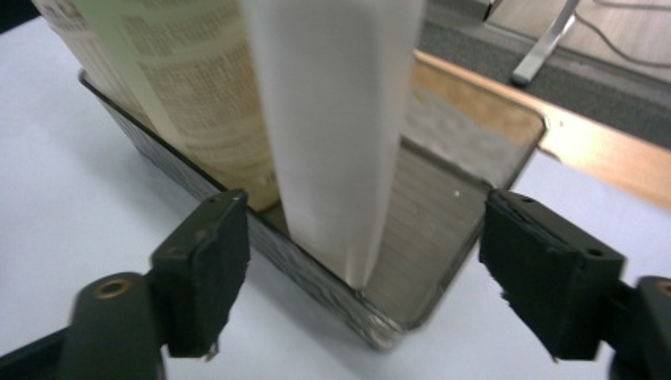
In the actual world, the surface at <258, 219> is how far from the surface at <542, 361>? No need to be exact. Use a full sentence.
The surface at <258, 219> and the surface at <542, 361> sit about 18cm from each other.
Distance of the surface at <542, 361> from camera < 15cm?
no
Depth of the surface at <48, 91> from the viewer? No need to be exact. Use a full sentence.
The surface at <48, 91> sits 33cm from the camera.
Okay, the surface at <573, 53> versus the surface at <184, 102>: which one's closer to the camera? Use a full sentence.
In the comparison between the surface at <573, 53> and the surface at <184, 102>, the closer to the camera is the surface at <184, 102>.
Could you figure out which of the surface at <575, 92> and the surface at <258, 219> is farther away? Use a full sentence.
From the camera's viewpoint, the farther of the surface at <575, 92> and the surface at <258, 219> is the surface at <575, 92>.
